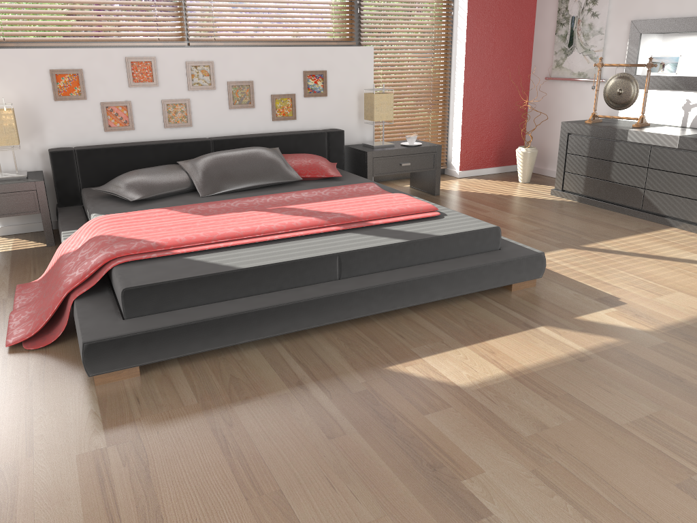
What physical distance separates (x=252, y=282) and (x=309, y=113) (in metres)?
2.66

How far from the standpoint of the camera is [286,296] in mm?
2536

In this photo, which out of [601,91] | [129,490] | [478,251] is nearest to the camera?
[129,490]

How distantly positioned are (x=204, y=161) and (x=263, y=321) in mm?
1831

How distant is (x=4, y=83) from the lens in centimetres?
388

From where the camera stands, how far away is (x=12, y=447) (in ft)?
6.18

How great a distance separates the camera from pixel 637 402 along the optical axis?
6.85 feet

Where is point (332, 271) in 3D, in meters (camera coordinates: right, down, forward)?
(-0.07, 0.04, 2.69)

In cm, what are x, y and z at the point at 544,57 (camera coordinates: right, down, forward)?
(185, -192, 568)

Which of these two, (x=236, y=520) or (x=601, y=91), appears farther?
(x=601, y=91)

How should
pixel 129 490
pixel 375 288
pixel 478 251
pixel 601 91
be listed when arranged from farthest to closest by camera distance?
pixel 601 91, pixel 478 251, pixel 375 288, pixel 129 490

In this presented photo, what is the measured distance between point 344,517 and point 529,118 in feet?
17.0

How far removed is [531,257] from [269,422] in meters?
1.65

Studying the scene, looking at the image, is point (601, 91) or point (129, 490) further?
point (601, 91)

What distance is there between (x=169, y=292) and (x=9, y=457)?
31.2 inches

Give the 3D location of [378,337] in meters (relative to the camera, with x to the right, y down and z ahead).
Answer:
(0.13, 0.32, 2.58)

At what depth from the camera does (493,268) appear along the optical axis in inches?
115

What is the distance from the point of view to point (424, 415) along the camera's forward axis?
79.7 inches

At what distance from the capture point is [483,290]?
294 cm

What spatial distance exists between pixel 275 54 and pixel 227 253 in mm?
2451

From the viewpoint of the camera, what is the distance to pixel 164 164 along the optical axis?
4.29m

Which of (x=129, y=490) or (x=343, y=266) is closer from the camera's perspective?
(x=129, y=490)

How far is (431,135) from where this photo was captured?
228 inches
